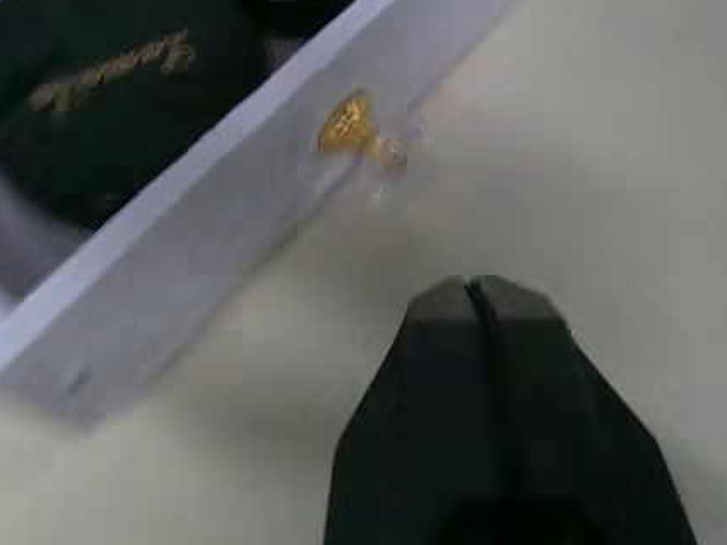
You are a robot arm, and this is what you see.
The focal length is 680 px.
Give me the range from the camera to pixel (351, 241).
About 16 cm.
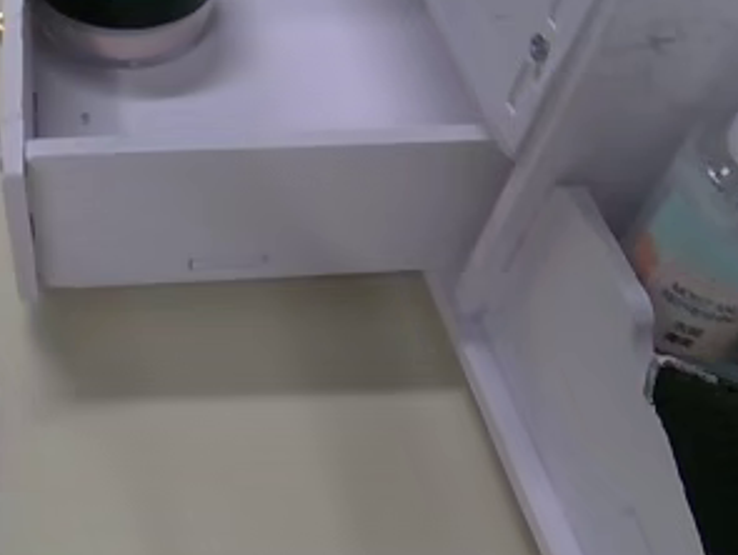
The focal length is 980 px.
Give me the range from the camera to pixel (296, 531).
About 22 cm.
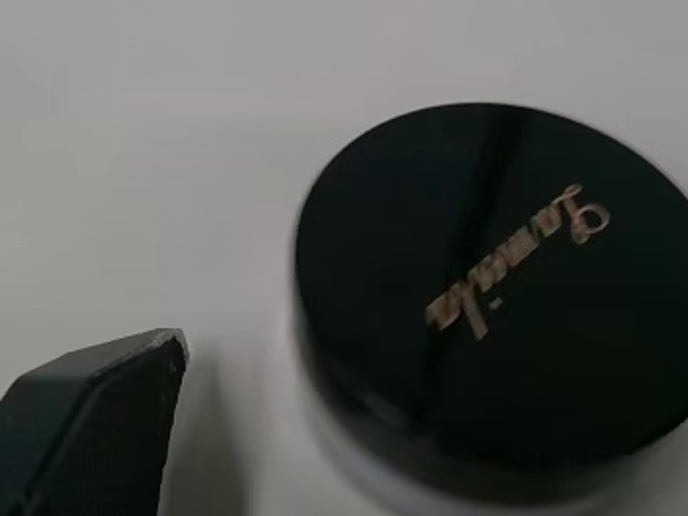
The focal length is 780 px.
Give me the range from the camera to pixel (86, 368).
About 8 cm.
